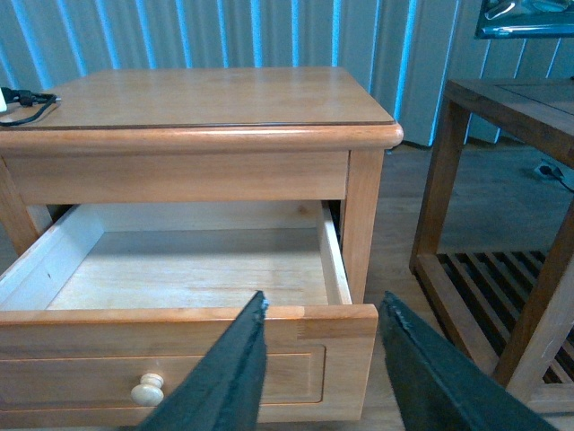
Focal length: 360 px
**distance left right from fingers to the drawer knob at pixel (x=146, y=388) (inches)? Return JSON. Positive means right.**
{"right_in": -4.8}

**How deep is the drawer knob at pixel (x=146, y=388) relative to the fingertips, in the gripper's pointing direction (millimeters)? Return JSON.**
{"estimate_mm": 102}

